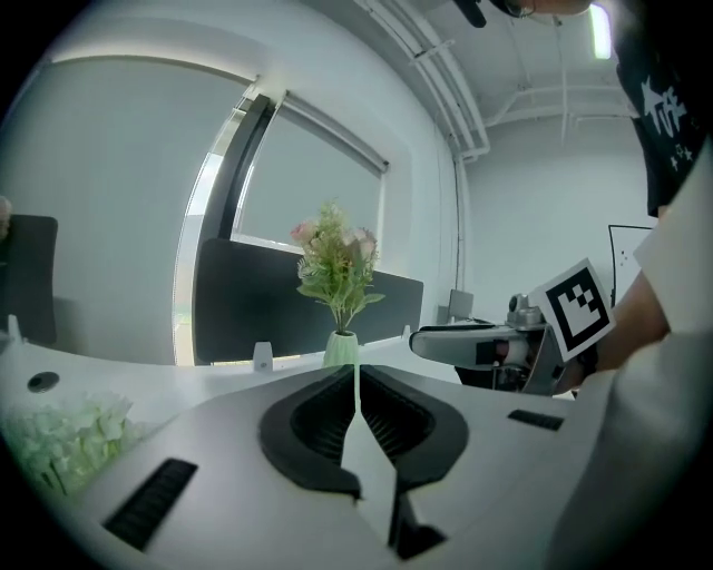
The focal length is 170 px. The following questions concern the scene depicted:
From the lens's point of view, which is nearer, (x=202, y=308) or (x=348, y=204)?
(x=202, y=308)

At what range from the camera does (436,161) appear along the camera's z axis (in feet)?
3.703

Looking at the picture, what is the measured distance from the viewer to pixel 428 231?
0.980 metres

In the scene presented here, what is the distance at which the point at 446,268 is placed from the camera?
1.267 metres

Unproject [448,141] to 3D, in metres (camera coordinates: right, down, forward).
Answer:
(1.067, -1.652, 1.447)

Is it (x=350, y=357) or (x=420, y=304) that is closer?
(x=350, y=357)

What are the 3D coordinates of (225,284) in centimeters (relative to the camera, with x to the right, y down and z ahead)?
(-23.7, 0.0, 26.1)

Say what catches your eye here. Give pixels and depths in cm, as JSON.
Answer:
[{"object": "vase", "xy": [341, 349], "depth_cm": 22.1}]

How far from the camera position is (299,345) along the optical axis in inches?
14.59

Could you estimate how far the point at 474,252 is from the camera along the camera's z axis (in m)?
1.637

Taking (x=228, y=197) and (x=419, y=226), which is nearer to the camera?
(x=228, y=197)

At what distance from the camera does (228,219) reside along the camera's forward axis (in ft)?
1.573

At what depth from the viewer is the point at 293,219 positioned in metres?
0.589

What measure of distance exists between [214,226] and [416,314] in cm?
85.4

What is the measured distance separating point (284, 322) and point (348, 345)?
18.7cm

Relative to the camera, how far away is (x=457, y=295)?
3.598 ft

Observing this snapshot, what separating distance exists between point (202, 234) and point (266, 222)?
22.1 cm

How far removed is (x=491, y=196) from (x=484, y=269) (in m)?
0.875
